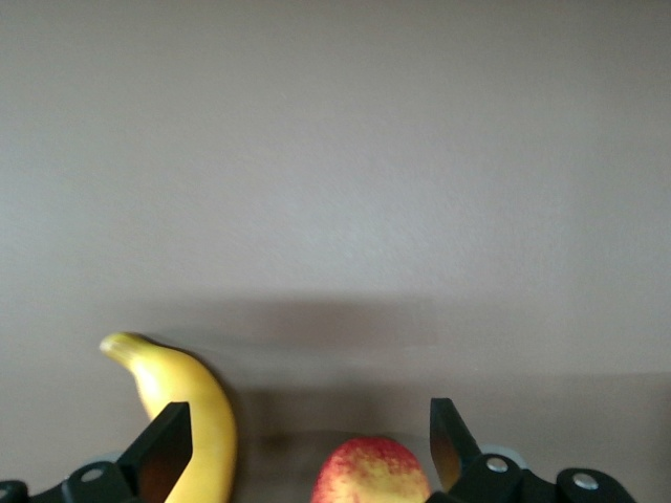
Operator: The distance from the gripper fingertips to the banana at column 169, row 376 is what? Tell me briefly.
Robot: My estimate: 10.7 centimeters.
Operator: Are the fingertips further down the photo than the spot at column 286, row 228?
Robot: Yes.
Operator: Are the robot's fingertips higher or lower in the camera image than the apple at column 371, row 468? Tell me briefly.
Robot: The robot's fingertips are higher in the camera image.
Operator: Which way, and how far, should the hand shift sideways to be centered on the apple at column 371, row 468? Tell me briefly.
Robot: Approximately 2.7 centimeters right.
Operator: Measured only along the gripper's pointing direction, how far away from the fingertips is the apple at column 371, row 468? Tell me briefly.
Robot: Estimated 4.1 centimeters.
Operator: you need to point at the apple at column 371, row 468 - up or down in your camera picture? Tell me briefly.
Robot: Move the hand down.
